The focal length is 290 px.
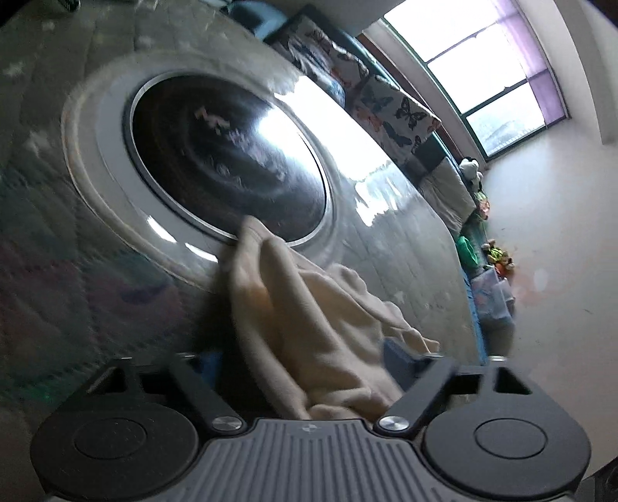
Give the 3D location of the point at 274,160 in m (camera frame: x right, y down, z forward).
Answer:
(-0.031, -0.110, 0.262)

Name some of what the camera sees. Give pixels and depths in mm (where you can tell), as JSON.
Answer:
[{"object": "cream garment", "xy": [309, 309], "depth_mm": 152}, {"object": "black cooktop", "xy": [232, 161], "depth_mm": 219}, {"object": "wall", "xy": [554, 225]}, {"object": "round glass-topped table", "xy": [406, 246]}]

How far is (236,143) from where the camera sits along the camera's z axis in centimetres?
23.2

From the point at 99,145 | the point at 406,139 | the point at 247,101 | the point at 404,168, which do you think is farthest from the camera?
the point at 404,168

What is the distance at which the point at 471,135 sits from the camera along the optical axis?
99.83 inches

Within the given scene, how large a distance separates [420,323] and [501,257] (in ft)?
7.721

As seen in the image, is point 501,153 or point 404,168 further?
point 501,153

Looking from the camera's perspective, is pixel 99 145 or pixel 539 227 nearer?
pixel 99 145

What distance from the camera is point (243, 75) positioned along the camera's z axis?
0.973ft

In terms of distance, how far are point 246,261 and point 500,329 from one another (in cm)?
242.9

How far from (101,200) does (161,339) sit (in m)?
0.085

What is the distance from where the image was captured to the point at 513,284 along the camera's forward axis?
6.517ft

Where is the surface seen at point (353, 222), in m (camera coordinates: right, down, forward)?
(0.054, -0.058, 0.322)

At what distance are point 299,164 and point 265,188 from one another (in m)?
0.079

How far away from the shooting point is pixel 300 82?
1.396 ft

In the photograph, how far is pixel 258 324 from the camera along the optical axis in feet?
0.490

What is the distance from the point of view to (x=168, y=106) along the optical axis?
0.191 meters

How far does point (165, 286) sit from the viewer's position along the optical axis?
0.139 m
